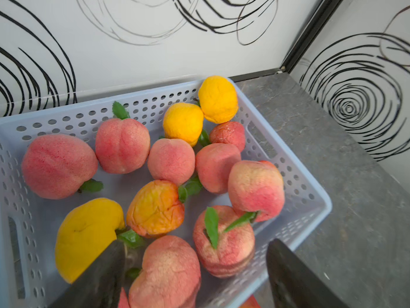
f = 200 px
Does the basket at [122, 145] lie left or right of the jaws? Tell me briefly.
Pretty sure it's left.
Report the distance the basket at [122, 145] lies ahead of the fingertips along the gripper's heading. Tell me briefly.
It's 0.153 m.
